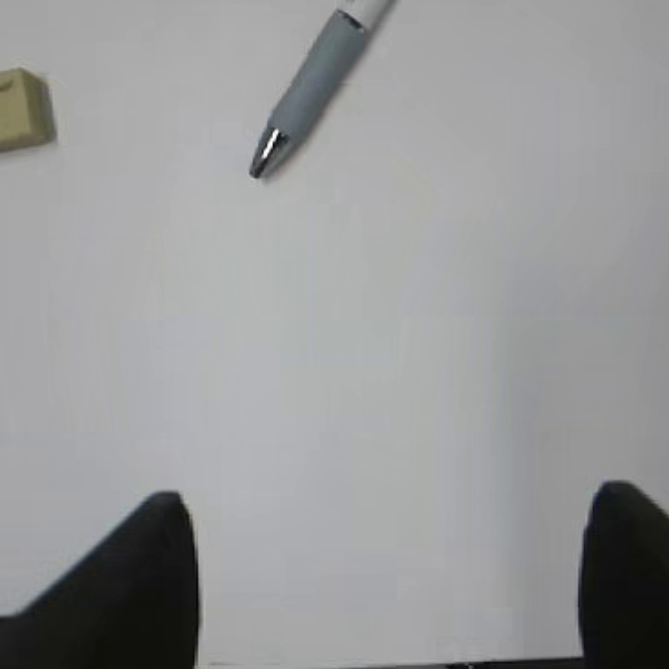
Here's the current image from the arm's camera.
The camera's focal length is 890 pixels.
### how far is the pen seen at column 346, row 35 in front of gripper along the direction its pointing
17.7 centimeters or so.

